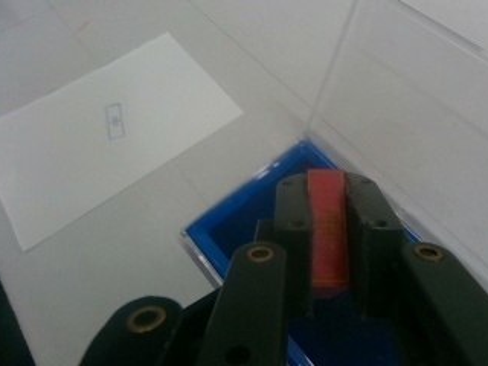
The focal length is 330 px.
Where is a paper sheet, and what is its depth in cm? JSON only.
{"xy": [72, 148], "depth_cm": 21.0}
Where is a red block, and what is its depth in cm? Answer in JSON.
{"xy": [327, 183], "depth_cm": 10.5}
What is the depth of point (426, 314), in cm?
5.8
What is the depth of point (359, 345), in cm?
14.1
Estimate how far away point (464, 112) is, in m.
0.216
